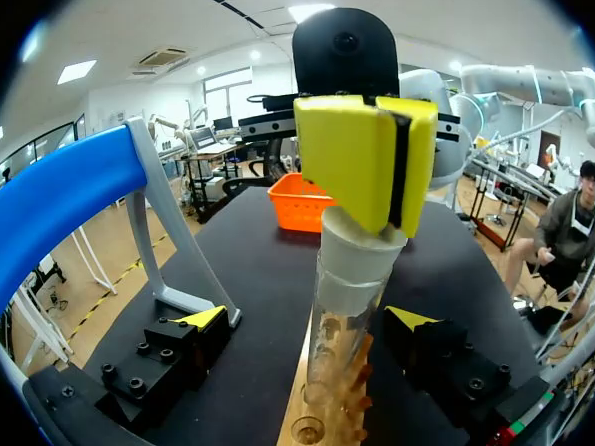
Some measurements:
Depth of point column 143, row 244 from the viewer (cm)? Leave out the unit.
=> 23
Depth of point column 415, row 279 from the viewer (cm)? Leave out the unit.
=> 31
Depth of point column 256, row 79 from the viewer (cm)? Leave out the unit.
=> 460
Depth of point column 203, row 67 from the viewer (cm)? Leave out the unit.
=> 356
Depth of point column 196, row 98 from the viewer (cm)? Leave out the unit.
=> 501
